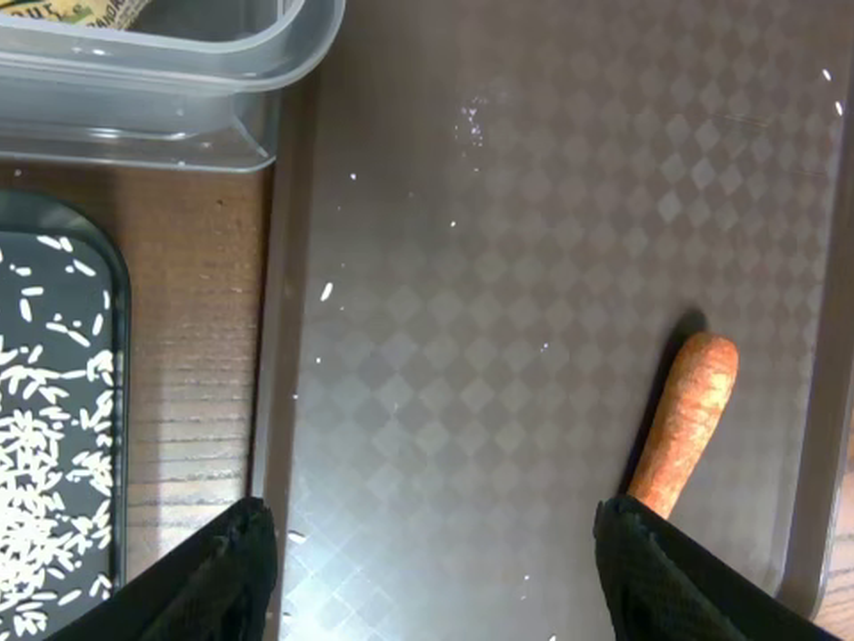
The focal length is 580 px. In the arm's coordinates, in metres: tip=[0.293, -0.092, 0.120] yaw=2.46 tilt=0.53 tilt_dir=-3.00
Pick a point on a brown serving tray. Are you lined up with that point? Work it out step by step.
Brown serving tray: at (579, 177)
Spot straight below the gripper: (300, 387)
Offset right in the picture ≈ 0.117 m
Offset up in the picture ≈ 0.085 m
Picture right, in the arm's axes = (cos(yaw), sin(yaw)) = (cos(2.46), sin(2.46)) = (-0.777, 0.630)
Picture up, in the arm's axes = (-sin(yaw), cos(yaw)) = (-0.630, -0.777)
Move = offset right × picture right + offset up × picture up = 0.117 × (-0.777, 0.630) + 0.085 × (-0.630, -0.777) = (-0.144, 0.008) m
Target = tip + move = (0.293, -0.092) + (-0.144, 0.008) = (0.149, -0.084) m
Distance to move = √((-0.144)² + 0.008²) = 0.144 m
Lined up (within 0.02 m)? 0.144 ≥ 0.02, so no
